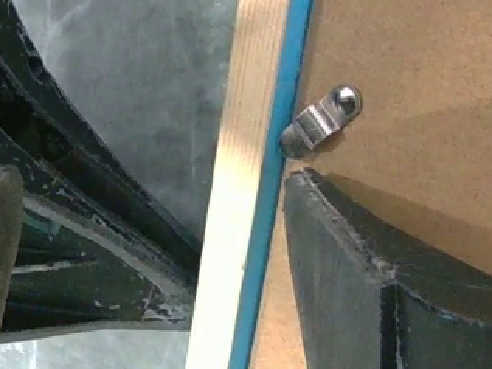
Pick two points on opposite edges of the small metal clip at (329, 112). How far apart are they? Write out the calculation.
Real size ≈ 2.2 cm
Endpoints: (283, 150), (358, 90)
Size in pixels = sqrt((358 - 283)^2 + (150 - 90)^2) = 96 px
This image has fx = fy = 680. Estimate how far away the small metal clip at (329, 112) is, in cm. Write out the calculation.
Depth = focal length * real size / size in pixels = 680 * 2.2 / 96 = 15.6 cm
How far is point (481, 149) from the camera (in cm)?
12.7
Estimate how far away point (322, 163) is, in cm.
15.1
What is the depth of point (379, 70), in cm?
14.0
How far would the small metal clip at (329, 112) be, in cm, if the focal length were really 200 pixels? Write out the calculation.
Depth = focal length * real size / size in pixels = 200 * 2.2 / 96 = 4.6 cm
